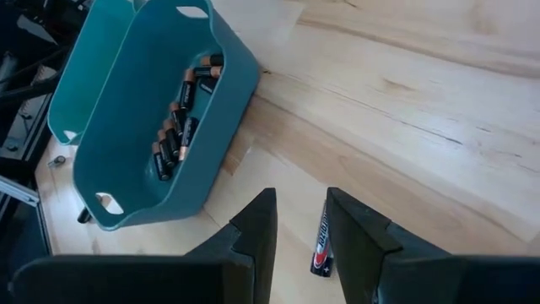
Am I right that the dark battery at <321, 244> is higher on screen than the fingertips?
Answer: No.
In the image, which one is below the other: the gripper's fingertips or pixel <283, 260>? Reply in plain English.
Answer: In the image, pixel <283, 260> is below the gripper's fingertips.
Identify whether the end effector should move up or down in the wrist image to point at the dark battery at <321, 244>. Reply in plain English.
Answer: Nudge it down.
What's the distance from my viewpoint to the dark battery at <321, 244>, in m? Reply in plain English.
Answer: Roughly 0.178 meters from the viewpoint.
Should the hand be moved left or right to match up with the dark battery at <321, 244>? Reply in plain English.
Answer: Looks like right.
